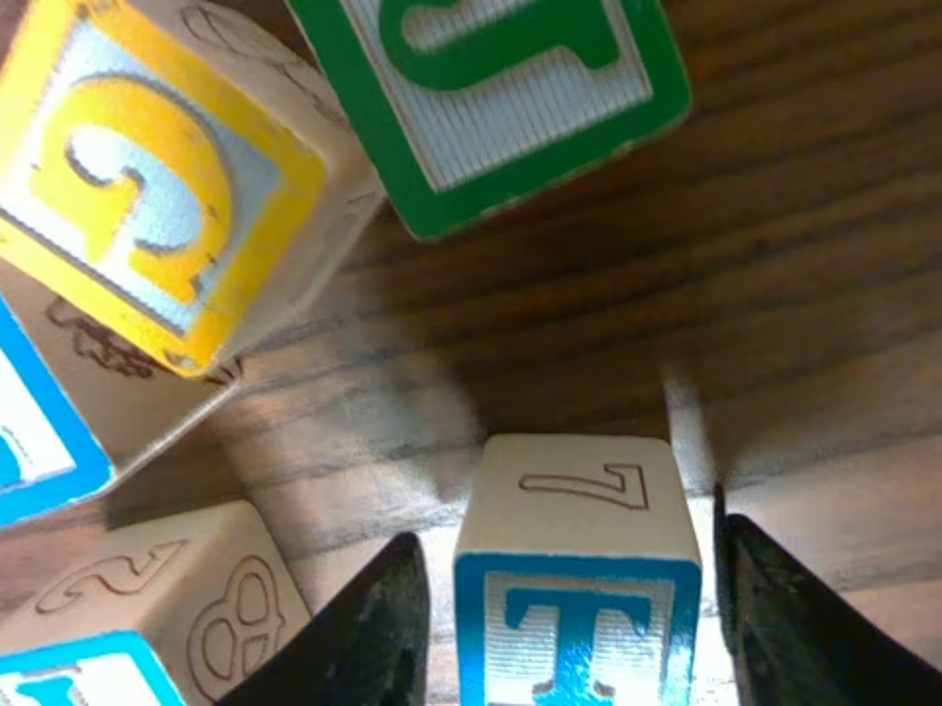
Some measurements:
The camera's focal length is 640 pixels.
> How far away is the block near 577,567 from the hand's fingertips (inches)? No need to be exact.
Approximately 1 inch
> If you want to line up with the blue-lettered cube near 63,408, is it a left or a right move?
Left
